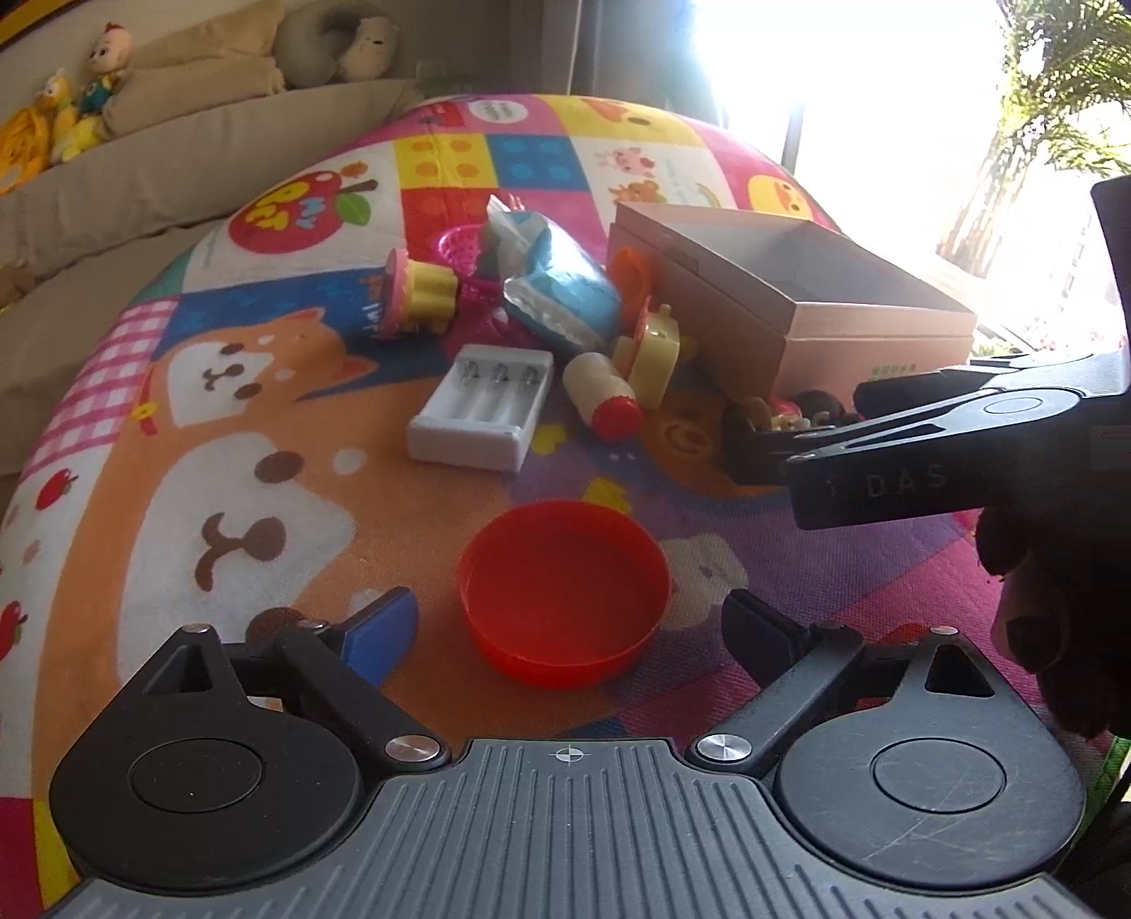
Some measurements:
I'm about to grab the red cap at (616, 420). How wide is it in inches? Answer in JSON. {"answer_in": 0.9}
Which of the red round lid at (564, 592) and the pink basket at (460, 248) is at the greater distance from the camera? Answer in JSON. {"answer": "pink basket"}
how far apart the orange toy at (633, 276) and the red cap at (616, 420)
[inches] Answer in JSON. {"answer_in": 5.2}
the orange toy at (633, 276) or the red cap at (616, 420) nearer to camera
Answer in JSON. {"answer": "red cap"}
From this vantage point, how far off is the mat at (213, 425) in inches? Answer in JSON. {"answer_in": 8.9}
